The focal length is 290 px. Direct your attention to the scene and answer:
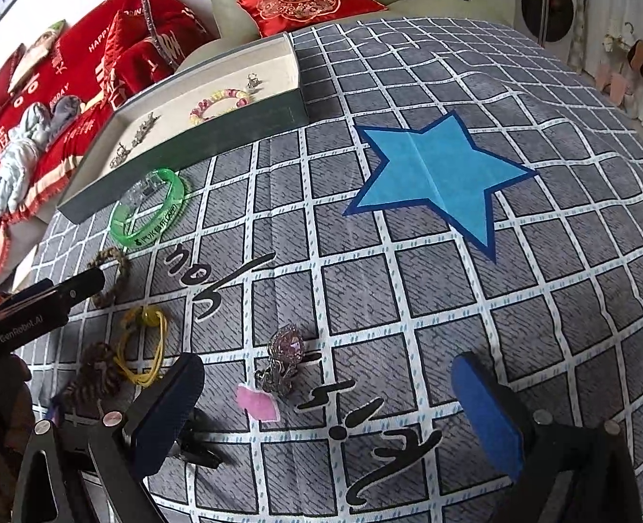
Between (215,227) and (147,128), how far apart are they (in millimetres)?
249

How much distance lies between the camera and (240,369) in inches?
5.39

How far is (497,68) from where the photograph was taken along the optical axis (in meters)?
0.235

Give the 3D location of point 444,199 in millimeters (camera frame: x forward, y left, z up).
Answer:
(162, -73, 38)

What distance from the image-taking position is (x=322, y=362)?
0.131 meters

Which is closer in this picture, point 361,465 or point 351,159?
point 361,465

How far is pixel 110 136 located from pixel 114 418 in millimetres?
435

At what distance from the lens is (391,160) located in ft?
0.610

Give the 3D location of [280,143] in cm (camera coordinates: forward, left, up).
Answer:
(21.8, 3.3, 9.3)

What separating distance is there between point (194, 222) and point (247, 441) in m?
0.150

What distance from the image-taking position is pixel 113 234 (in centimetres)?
19.9

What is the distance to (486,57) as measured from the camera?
0.827 ft

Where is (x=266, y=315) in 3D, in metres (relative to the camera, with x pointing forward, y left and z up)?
(0.149, 0.029, -0.028)

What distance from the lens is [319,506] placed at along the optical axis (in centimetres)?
9.5

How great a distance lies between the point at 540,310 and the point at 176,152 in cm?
28.2

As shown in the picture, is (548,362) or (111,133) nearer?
(548,362)

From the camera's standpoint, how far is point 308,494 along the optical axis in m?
0.100

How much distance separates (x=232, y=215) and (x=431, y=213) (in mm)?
127

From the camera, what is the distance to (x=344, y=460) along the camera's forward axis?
0.343 ft

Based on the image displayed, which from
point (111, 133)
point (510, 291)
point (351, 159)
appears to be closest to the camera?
point (510, 291)

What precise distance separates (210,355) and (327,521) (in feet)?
0.337

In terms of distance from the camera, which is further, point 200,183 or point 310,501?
point 200,183

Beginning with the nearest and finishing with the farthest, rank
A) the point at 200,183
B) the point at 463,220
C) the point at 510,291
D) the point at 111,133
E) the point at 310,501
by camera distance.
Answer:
the point at 310,501 → the point at 510,291 → the point at 463,220 → the point at 200,183 → the point at 111,133
